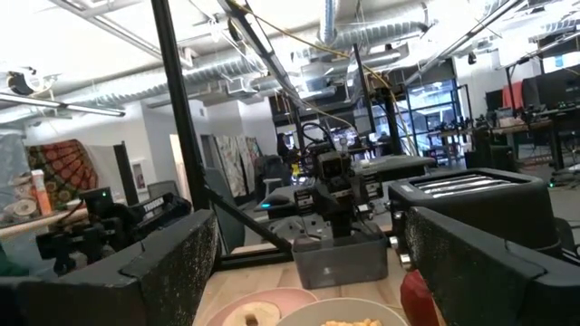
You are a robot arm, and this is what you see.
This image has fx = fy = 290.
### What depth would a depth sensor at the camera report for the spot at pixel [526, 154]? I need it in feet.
14.3 ft

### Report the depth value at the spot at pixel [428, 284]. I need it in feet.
0.3 ft

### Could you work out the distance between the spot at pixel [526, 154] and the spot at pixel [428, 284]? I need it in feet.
18.2 ft

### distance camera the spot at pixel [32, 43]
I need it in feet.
11.2 ft

